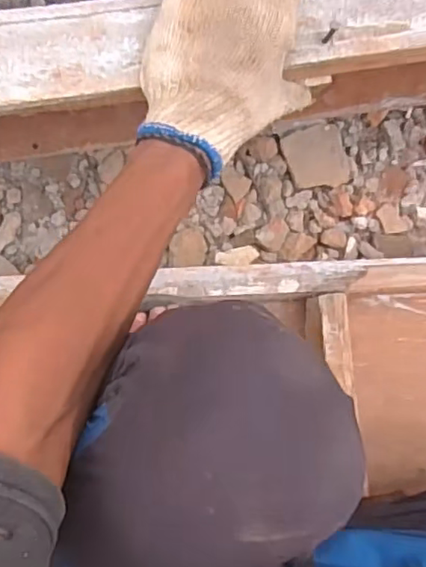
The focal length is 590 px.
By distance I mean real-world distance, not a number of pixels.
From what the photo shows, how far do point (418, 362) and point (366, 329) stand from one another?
0.077m

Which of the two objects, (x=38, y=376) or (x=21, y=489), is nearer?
(x=21, y=489)

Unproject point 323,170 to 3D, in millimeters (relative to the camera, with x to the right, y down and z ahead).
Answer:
(144, -149, 794)

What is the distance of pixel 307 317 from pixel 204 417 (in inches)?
19.87

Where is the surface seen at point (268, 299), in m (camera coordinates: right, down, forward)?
(0.065, 0.018, 0.714)

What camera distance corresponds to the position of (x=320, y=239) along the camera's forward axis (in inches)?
31.59

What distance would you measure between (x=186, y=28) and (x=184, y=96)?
0.042 meters

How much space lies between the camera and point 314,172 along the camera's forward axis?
0.791m

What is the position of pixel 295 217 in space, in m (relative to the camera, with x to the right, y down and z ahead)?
(0.107, -0.087, 0.793)

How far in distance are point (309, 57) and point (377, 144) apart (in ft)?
1.356

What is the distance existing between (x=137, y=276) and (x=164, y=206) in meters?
0.050

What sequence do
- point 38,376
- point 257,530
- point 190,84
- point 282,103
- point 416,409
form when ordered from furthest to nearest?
point 416,409 > point 282,103 > point 190,84 > point 38,376 > point 257,530

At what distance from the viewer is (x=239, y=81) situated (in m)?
0.386

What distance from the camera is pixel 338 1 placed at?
43.1 centimetres

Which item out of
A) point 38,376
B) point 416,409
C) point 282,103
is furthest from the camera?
point 416,409

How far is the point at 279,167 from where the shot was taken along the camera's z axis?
78.4 centimetres

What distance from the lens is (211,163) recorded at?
38.4 cm

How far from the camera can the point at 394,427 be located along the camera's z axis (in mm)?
743

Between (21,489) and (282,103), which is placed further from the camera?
(282,103)

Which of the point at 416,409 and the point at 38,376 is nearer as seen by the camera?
the point at 38,376

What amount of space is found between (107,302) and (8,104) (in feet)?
0.590

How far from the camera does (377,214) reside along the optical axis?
31.99 inches

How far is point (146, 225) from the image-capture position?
13.32 inches
